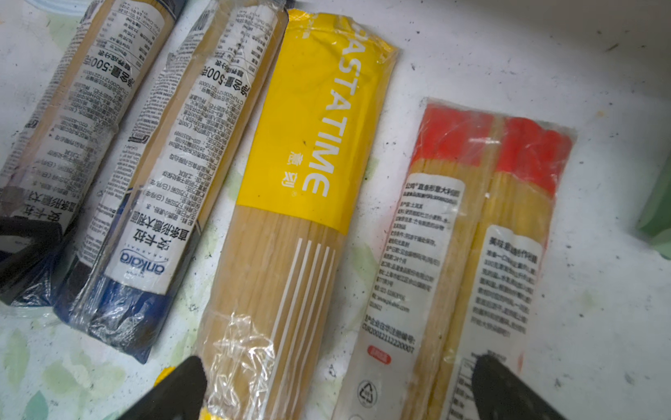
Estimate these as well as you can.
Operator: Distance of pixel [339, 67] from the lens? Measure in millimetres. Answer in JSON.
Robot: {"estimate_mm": 189}
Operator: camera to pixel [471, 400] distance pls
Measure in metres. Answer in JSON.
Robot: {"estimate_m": 0.124}
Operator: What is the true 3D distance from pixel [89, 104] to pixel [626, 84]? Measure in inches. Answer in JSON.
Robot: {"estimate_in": 15.2}
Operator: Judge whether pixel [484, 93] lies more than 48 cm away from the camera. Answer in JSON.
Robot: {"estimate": false}
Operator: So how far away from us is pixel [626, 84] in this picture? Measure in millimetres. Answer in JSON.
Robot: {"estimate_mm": 182}
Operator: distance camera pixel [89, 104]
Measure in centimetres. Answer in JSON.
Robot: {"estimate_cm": 21.9}
